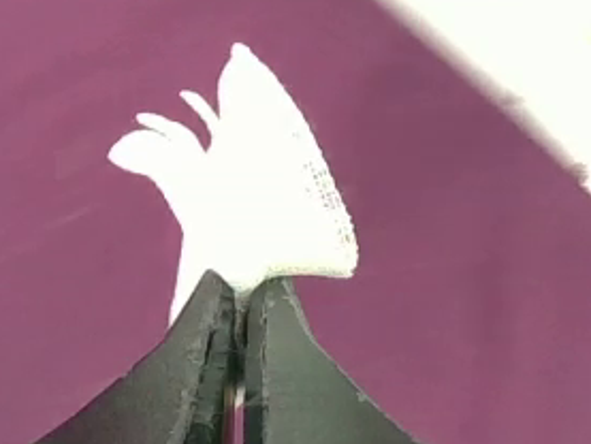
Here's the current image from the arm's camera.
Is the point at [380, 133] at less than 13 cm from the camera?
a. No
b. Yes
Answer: a.
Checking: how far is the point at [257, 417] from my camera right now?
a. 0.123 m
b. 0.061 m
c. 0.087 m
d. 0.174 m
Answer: c.
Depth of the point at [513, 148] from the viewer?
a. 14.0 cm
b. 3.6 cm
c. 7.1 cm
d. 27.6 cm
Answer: d.
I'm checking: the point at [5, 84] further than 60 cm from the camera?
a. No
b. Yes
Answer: a.
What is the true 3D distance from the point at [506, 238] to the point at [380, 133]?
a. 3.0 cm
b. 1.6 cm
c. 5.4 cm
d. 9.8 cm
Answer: c.
